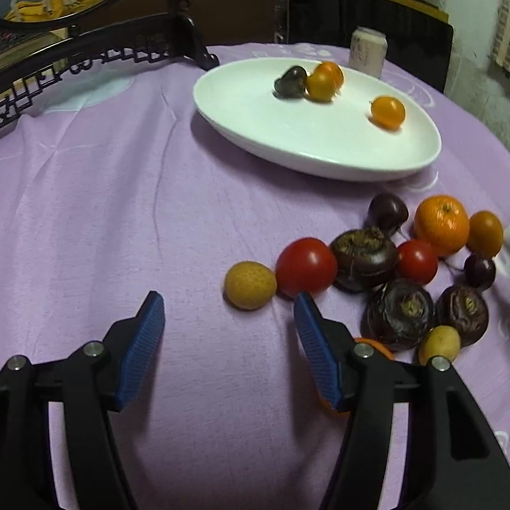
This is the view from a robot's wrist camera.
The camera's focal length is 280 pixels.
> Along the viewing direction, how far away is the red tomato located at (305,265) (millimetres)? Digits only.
127
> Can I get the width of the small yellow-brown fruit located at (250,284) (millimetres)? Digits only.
26
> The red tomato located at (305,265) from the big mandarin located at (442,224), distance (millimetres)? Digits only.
106
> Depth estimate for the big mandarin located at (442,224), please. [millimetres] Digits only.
141
